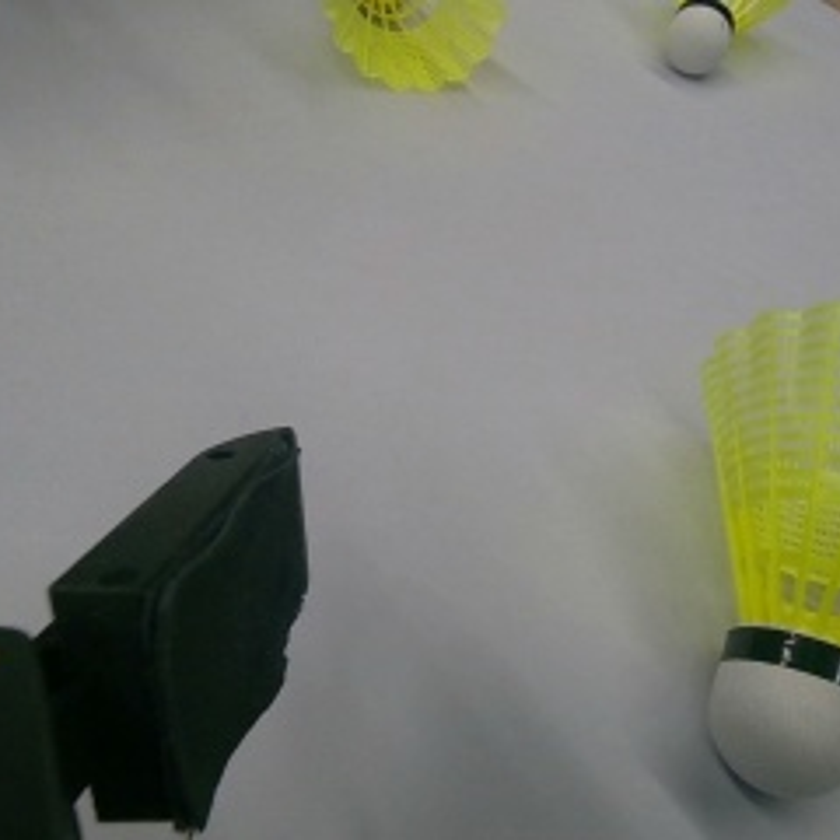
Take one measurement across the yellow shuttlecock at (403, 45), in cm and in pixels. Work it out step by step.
Real size ≈ 5.5 cm
Endpoints: (337, 45), (491, 45)
Size in pixels = 491 − 337 = 154 px
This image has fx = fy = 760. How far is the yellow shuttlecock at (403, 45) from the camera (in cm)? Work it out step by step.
Distance from the camera = focal length × real size ÷ size in pixels = 760 × 5.5 ÷ 154 = 27.1 cm
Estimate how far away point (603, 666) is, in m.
0.145
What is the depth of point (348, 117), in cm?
25.1
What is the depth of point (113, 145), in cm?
21.6
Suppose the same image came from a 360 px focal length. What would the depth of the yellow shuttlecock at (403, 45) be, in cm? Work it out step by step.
Distance from the camera = focal length × real size ÷ size in pixels = 360 × 5.5 ÷ 154 = 12.9 cm
